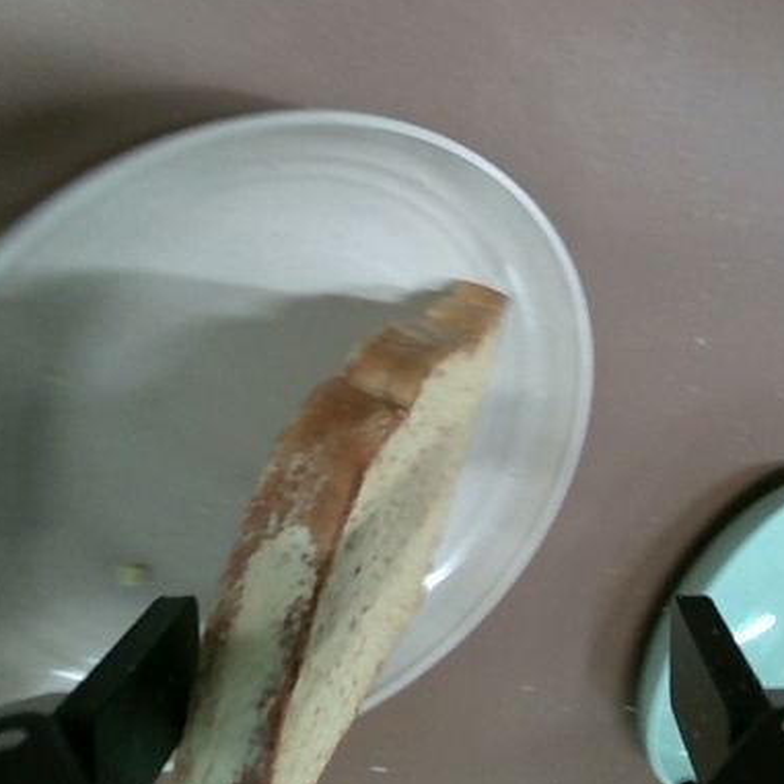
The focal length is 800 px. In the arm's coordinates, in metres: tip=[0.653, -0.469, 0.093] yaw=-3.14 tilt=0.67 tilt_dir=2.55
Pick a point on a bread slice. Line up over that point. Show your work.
Bread slice: at (328, 568)
Spot straight below the gripper: (393, 557)
Offset right in the picture ≈ -0.022 m
Offset up in the picture ≈ 0.025 m
Picture right, in the arm's axes = (cos(yaw), sin(yaw)) = (cos(-3.14), sin(-3.14)) = (-1.000, -0.002)
Picture up, in the arm's axes = (-sin(yaw), cos(yaw)) = (0.002, -1.000)
Move = offset right × picture right + offset up × picture up = -0.022 × (-1.000, -0.002) + 0.025 × (0.002, -1.000) = (0.022, -0.025) m
Target = tip + move = (0.653, -0.469) + (0.022, -0.025) = (0.675, -0.494) m
Distance to move = √(0.022² + (-0.025)²) = 0.033 m
Lined up before the move (within 0.02 m)? 0.033 ≥ 0.02, so no
